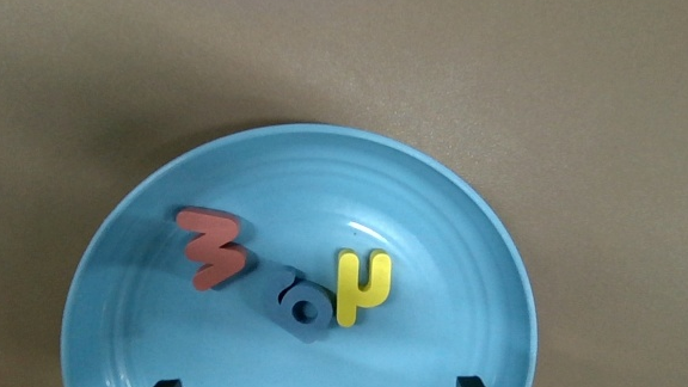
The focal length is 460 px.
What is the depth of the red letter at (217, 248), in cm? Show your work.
Physical span ≈ 3.2 cm
Opposite edges: (207, 209), (226, 281)
Span in the image = √((226 − 207)² + (281 − 209)²) = 74 px
Depth = focal length × physical span ÷ span in the image = 460 × 3.2 ÷ 74 = 19.9 cm
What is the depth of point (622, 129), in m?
0.21
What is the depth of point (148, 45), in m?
0.18
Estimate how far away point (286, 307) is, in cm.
20.0
